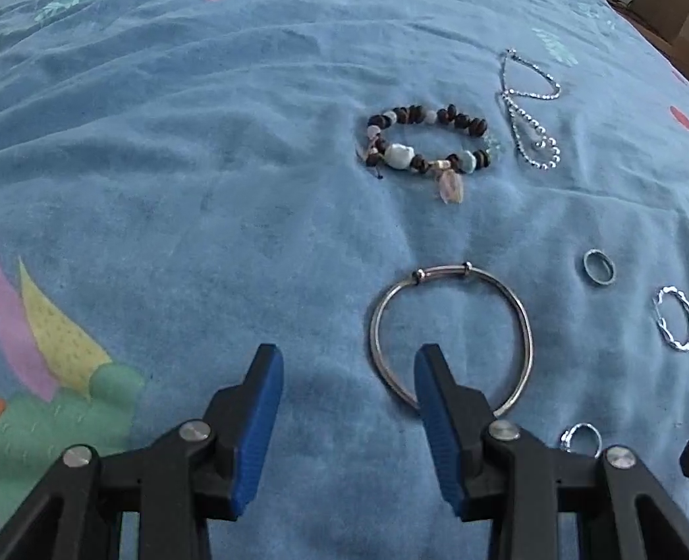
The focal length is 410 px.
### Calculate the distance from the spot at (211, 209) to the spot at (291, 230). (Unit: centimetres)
3.6 cm

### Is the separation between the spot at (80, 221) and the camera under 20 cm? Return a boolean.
true

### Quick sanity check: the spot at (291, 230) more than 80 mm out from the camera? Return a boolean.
true

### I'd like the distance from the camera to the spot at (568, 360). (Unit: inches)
6.1 in

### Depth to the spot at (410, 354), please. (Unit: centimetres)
14.9 cm

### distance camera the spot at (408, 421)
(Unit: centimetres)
13.7 cm

